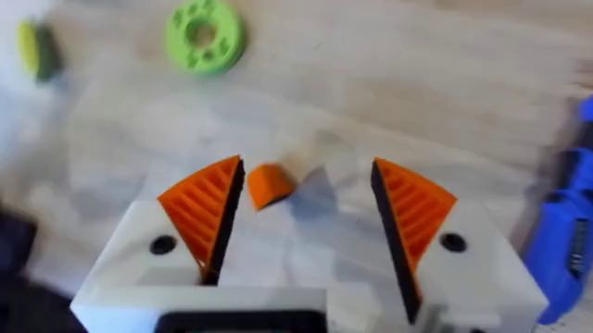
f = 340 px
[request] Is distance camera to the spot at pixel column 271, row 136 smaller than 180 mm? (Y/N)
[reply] N
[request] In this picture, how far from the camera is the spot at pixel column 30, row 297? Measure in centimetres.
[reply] 41.1 cm or so.
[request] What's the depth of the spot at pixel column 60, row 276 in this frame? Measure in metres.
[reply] Depth: 0.410 m.
